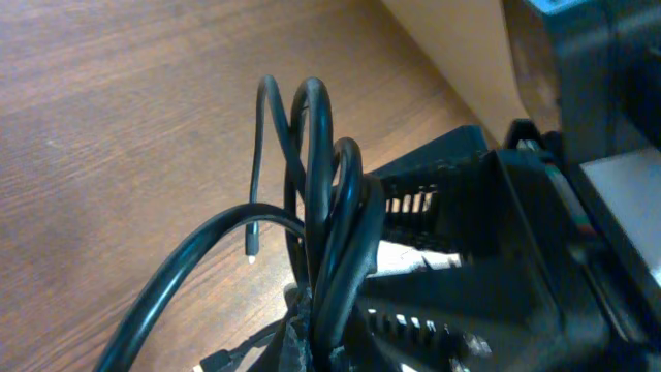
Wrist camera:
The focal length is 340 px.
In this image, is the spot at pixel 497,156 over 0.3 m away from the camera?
No.
